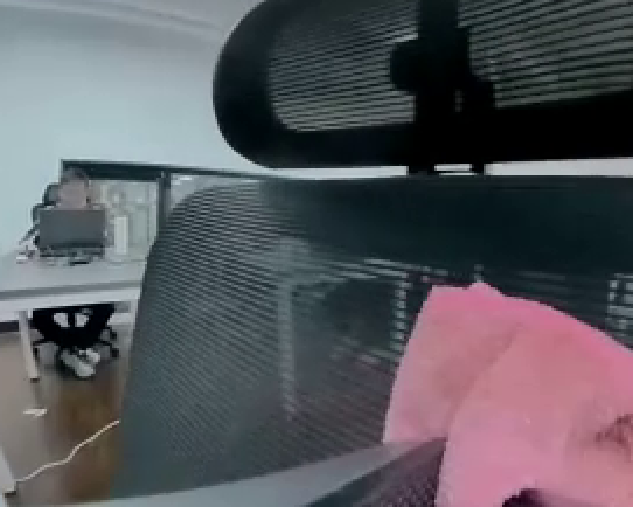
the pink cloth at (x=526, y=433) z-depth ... 8 cm
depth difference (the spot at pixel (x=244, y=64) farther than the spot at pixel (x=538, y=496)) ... 20 cm
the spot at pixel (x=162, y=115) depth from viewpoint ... 314 cm
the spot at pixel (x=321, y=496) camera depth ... 7 cm
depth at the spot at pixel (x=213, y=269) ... 27 cm
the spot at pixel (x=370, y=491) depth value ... 7 cm
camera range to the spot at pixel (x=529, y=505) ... 6 cm
